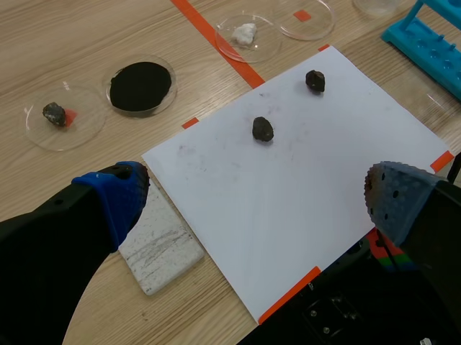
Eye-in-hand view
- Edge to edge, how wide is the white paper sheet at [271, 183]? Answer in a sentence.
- The real-world width of the white paper sheet at [271, 183] is close to 0.210 meters.
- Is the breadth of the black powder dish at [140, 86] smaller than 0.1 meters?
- Yes
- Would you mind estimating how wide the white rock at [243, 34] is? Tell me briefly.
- In reality, the white rock at [243, 34] is 0.025 meters wide.
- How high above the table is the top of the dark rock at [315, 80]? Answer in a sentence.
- The top of the dark rock at [315, 80] is 0.018 meters above the table.
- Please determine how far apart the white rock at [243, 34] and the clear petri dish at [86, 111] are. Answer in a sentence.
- The distance of the white rock at [243, 34] from the clear petri dish at [86, 111] is about 0.223 meters.
